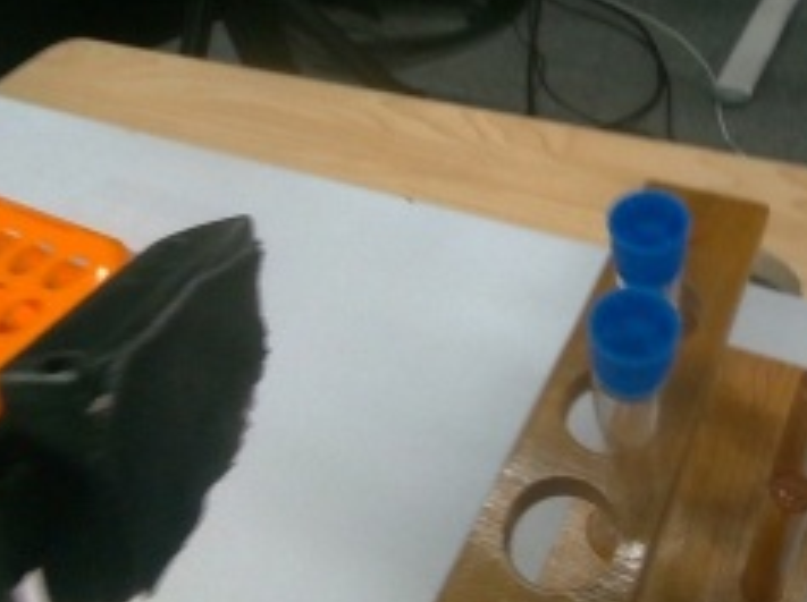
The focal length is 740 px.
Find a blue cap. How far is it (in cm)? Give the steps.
Location: (648, 222)
Edge pixels: (611, 239), (686, 239)
Size in pixels = 686 - 611 = 75 px
Physical size ≈ 1.5 cm
Depth = focal length * physical size / size in pixels = 740 * 1.5 / 75 = 14.8 cm
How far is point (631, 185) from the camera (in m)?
0.370
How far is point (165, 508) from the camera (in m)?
0.068
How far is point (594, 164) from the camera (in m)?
0.385
